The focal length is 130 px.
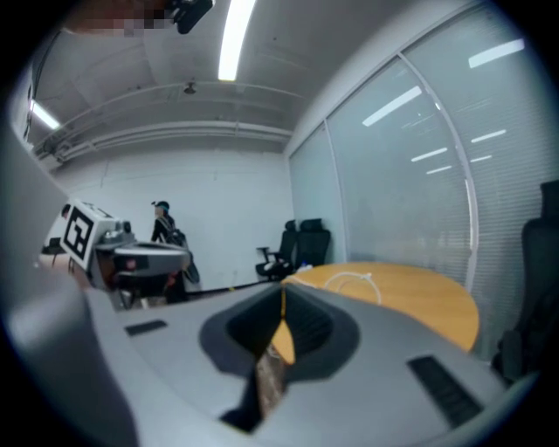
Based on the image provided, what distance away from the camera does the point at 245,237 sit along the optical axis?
219.7 centimetres

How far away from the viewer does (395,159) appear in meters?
0.732

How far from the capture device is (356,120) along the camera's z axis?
37.66 inches

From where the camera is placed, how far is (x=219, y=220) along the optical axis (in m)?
2.064

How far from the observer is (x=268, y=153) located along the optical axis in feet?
7.941

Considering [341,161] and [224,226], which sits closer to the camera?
[341,161]

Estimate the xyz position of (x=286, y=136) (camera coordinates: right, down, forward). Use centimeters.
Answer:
(5.9, -152.4, 214.6)

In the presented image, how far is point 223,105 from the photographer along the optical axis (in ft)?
6.381

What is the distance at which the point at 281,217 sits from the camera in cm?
241.7

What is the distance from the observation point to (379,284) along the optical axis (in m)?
0.573

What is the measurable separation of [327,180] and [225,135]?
178.9 cm

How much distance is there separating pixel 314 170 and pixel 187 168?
82.99 inches

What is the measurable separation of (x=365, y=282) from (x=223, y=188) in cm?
228.4

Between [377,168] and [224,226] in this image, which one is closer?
[377,168]

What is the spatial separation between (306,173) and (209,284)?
2.392 metres

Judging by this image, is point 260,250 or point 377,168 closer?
point 377,168

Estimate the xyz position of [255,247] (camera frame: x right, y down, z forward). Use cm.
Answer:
(-47.8, 47.6, 224.3)
